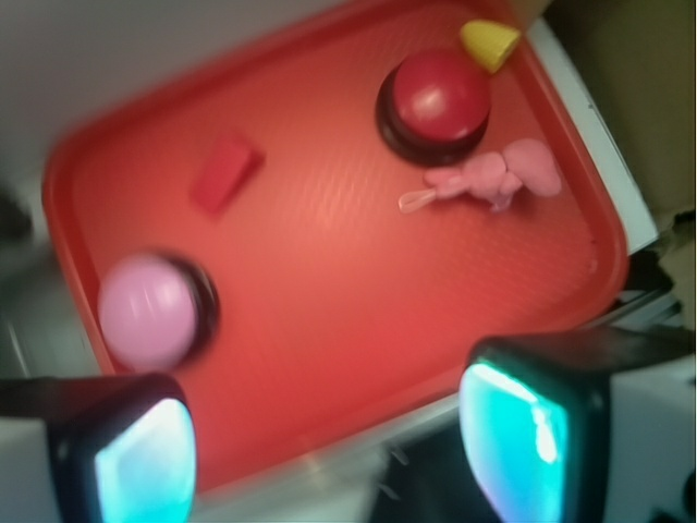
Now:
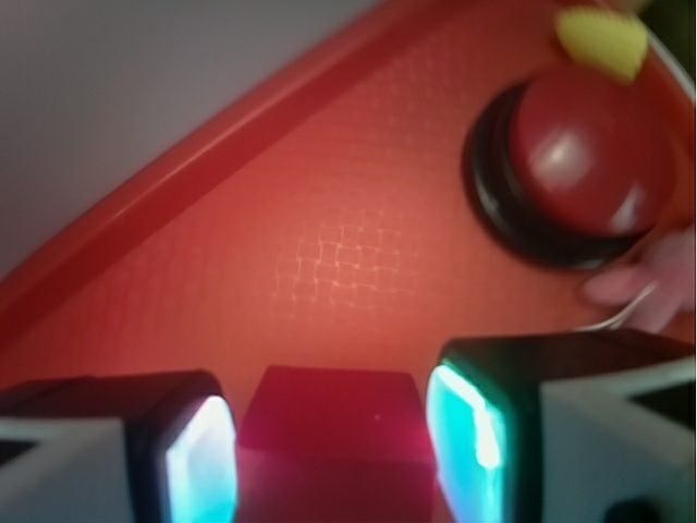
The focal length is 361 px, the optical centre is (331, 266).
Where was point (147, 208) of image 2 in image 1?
[206, 84]
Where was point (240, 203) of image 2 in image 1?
[255, 93]
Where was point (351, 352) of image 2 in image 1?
[293, 182]
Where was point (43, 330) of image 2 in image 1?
[135, 138]
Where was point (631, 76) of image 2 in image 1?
[496, 65]
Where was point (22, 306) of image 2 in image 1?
[127, 121]
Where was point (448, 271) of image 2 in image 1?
[356, 153]
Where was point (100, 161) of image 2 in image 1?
[190, 52]
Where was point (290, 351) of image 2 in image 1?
[262, 174]
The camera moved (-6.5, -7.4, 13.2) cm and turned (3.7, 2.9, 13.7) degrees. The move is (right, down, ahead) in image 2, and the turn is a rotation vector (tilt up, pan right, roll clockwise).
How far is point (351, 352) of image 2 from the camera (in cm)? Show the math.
In image 1: (293, 182)
Lens distortion: small
Without the rotation = (293, 182) rotated by (-3.7, -2.9, -13.7) degrees = (259, 219)
Disparity in y = 219 - 352 = -133 px
Pixels from centre = 219 - 266 = -47 px
Depth = (focal length * move down - pixels from centre * move ahead) / disparity = (361 * (-7.4) - (-47) * 13.2) / (-133) = (-2671.4 - (-620.4)) / (-133) = -2051 / (-133) = 15.4 cm
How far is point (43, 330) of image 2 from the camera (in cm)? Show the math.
In image 1: (135, 138)
Lens distortion: too large to triangulate
Depth ~ 15.3 cm
